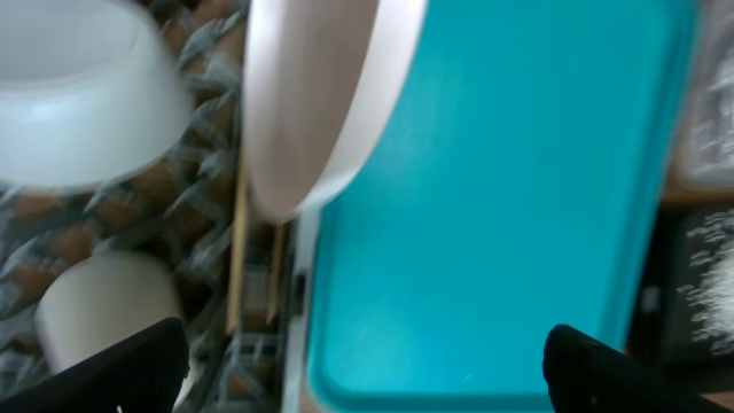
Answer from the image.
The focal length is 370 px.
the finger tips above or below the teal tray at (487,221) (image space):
below
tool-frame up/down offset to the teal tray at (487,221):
down: 0.086 metres
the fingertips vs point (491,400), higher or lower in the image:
higher
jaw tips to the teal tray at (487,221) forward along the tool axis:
0.223 metres
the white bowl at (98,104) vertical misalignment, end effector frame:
up: 0.040 metres
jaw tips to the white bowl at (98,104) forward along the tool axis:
0.100 metres
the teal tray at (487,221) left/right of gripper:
right
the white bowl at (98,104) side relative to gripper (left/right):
left
